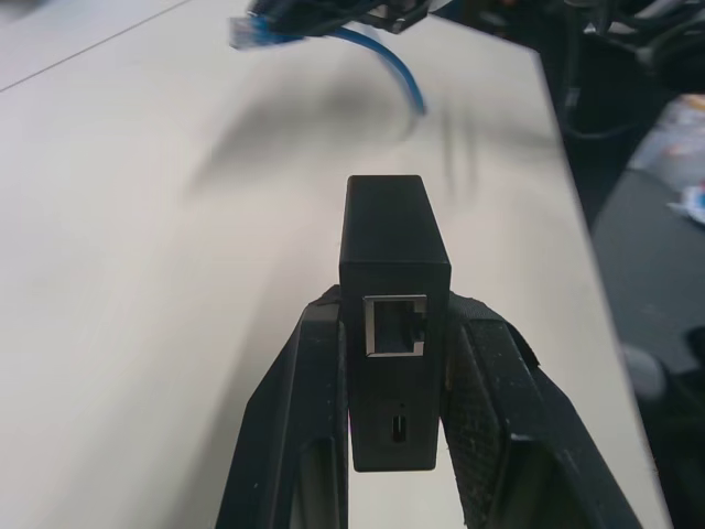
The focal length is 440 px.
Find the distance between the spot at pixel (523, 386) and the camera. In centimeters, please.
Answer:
The depth is 6.3 cm.
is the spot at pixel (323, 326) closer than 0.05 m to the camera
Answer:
nope
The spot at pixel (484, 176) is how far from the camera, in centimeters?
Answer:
Roughly 32.2 cm from the viewpoint.
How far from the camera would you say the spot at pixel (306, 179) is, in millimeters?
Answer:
263 mm or so.
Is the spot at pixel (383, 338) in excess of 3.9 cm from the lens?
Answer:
yep
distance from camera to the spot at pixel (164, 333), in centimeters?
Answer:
17.0 cm or so.
